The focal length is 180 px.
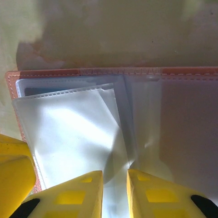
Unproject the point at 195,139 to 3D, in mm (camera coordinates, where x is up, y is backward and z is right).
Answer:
(-14, -79, 39)

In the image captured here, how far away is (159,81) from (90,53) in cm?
3.8

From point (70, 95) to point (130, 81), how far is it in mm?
32

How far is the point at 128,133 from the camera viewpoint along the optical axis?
91 millimetres

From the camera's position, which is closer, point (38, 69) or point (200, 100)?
point (200, 100)

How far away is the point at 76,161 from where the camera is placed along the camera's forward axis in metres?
0.111

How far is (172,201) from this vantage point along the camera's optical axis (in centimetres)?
6.5

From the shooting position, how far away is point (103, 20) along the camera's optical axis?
0.271ft

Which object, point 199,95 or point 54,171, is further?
point 54,171

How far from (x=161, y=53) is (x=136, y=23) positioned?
1.7 centimetres

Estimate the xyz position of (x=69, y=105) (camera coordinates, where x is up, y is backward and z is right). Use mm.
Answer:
(2, -95, -21)

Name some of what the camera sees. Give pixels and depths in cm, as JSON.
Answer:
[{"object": "loose sleeve", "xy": [74, 136], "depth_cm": 10.3}]

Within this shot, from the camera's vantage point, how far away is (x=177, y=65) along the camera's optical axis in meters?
0.074

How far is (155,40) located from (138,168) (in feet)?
0.218

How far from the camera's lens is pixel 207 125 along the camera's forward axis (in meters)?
0.075

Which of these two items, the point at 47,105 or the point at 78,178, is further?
the point at 47,105

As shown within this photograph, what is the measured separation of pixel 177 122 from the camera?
81 millimetres

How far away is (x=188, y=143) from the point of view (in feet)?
0.267
